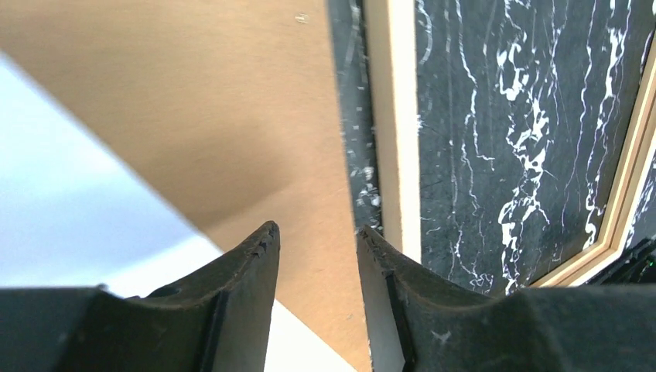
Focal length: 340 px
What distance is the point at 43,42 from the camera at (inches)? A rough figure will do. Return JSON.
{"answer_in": 5}
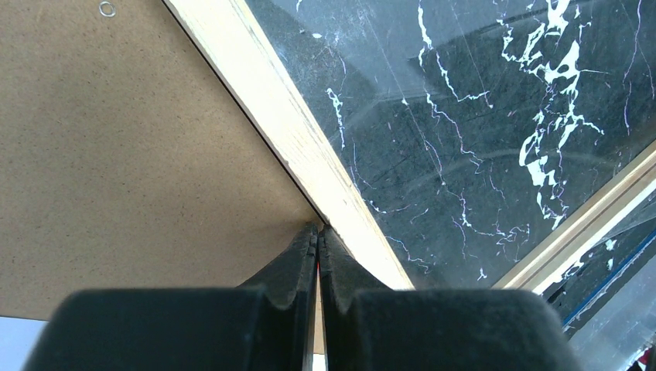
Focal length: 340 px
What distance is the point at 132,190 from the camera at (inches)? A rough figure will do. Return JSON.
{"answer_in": 4}
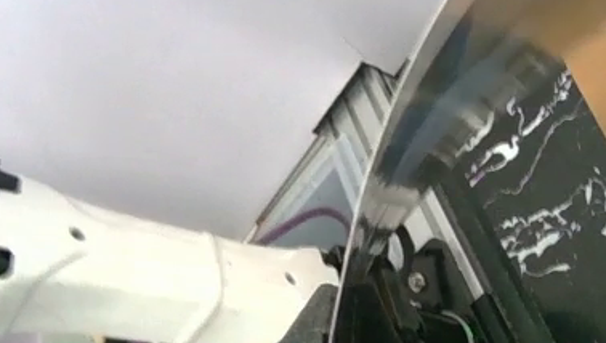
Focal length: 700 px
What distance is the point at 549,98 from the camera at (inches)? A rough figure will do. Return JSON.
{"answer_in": 20}
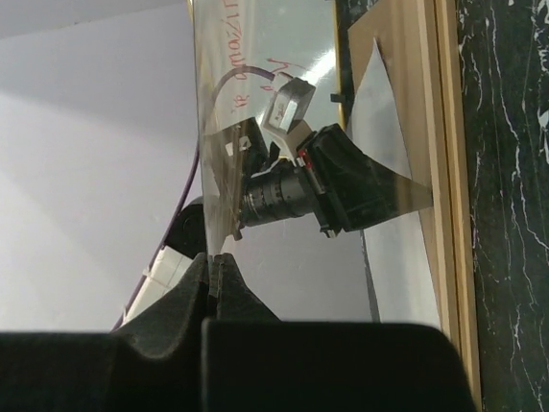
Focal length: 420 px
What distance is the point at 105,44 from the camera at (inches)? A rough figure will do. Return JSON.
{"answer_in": 33}
